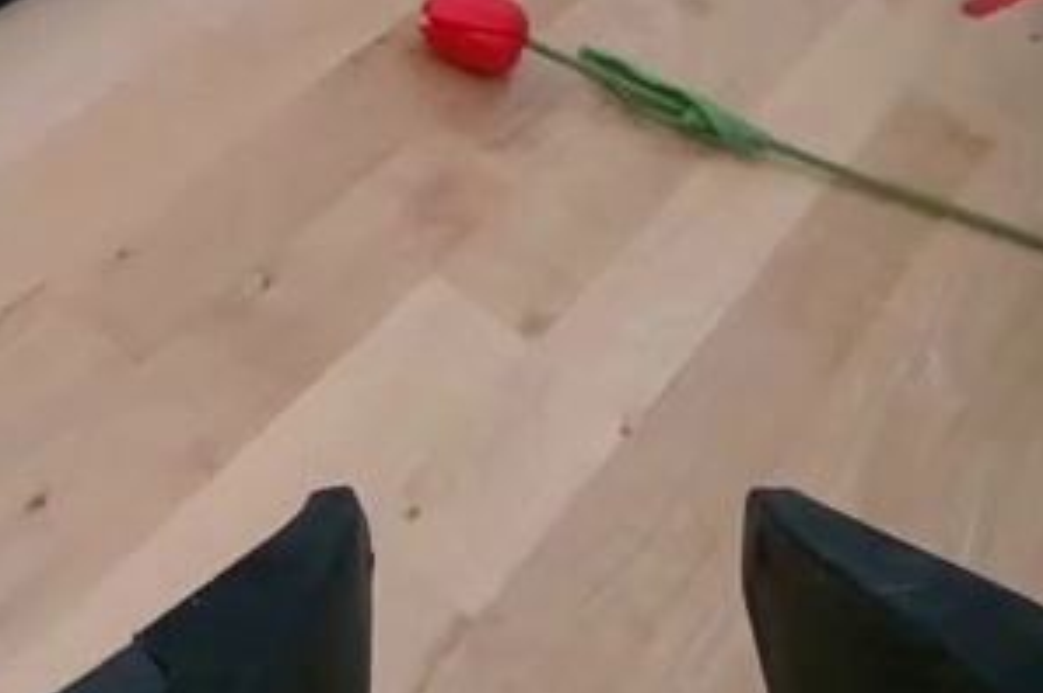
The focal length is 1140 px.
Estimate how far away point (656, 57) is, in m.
0.545
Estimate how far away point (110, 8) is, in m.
0.479
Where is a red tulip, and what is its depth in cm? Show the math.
Location: (474, 15)
Edge pixels: (425, 24), (526, 38)
Span in pixels = sqrt((526 - 425)**2 + (38 - 24)**2) = 102 px
Physical span ~ 4.4 cm
Distance = focal length * physical span / span in pixels = 1140 * 4.4 / 102 = 49.2 cm
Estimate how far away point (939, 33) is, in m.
0.610
